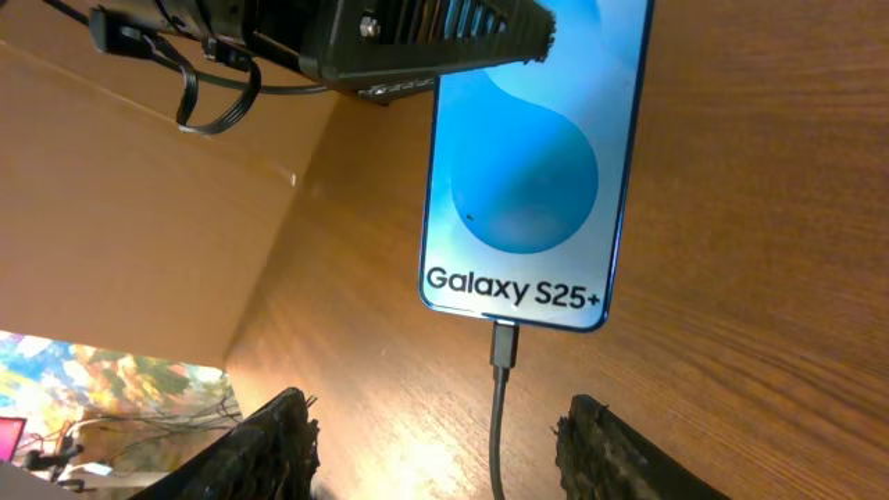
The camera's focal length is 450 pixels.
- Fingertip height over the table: 22 cm
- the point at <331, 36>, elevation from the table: 25 cm
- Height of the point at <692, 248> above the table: 0 cm
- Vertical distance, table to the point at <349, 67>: 24 cm
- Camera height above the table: 29 cm
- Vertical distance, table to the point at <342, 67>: 24 cm
